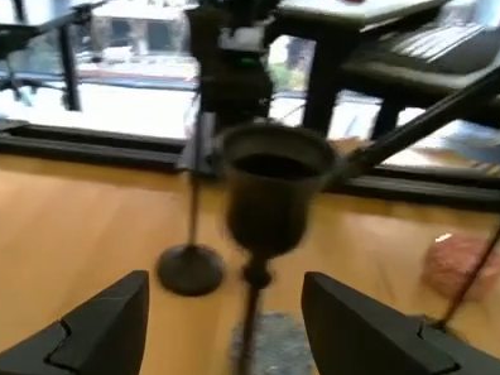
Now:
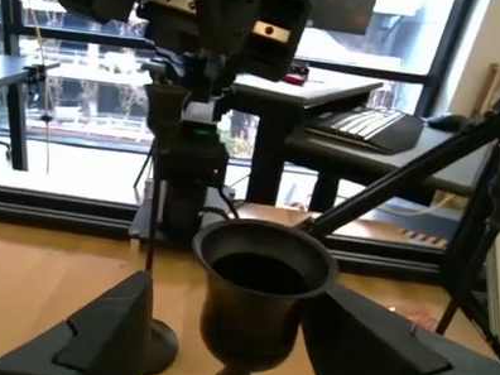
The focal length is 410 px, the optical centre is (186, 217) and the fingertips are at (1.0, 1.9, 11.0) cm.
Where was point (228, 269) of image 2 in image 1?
[247, 169]
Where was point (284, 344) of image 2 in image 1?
[297, 231]
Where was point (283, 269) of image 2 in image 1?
[297, 166]
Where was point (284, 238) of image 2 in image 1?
[296, 139]
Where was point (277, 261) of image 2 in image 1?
[292, 161]
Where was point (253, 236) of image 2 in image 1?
[270, 140]
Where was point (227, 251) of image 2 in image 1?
[248, 152]
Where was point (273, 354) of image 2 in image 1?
[286, 241]
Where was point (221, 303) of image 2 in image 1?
[242, 197]
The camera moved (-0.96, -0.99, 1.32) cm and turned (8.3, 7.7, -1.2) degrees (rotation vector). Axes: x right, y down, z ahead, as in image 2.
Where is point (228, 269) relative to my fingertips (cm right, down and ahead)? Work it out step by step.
Same point in image 1: (247, 169)
Lens distortion: small
With the camera's turn undone = (247, 169) rotated by (-8.3, -7.7, 1.2) degrees = (192, 230)
Parallax in y = 230 - 269 = -39 px
Pixels from centre = 230 - 217 = 13 px
Depth = (focal length · move down - pixels from centre · move ahead) / parallax = (410 · (-0.99) - 13 · 1.32) / (-39) = (-405.9 - 17.16) / (-39) = -423.06 / (-39) = 10.8 cm
Right of the camera = (x - centre x) · depth / focal length = (228 - 186) · 10.8 / 410 = 1.1 cm
Down from the camera = (y - centre y) · depth / focal length = (269 - 217) · 10.8 / 410 = 1.4 cm
From the fingertips = (right, down, depth) - fingertips = (1.1, 1.4, 10.8) - (1.0, 1.9, 11.0) = (0.1, -0.5, -0.2) cm
Between the fingers? yes
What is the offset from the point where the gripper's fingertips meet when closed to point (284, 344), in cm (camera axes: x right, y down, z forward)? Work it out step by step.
Same point in image 1: (297, 231)
Lens distortion: small
With the camera's turn undone = (297, 231) rotated by (-8.3, -7.7, 1.2) degrees = (240, 292)
Parallax in y = 292 - 344 = -52 px
Pixels from centre = 292 - 217 = 75 px
Depth = (focal length · move down - pixels from centre · move ahead) / parallax = (410 · (-0.99) - 75 · 1.32) / (-52) = (-405.9 - 99) / (-52) = -504.9 / (-52) = 9.7 cm
Right of the camera = (x - centre x) · depth / focal length = (284 - 186) · 9.7 / 410 = 2.3 cm
Down from the camera = (y - centre y) · depth / focal length = (344 - 217) · 9.7 / 410 = 3.0 cm
From the fingertips = (right, down, depth) - fingertips = (2.3, 3.0, 9.7) - (1.0, 1.9, 11.0) = (1.3, 1.1, -1.3) cm
Between the fingers? yes
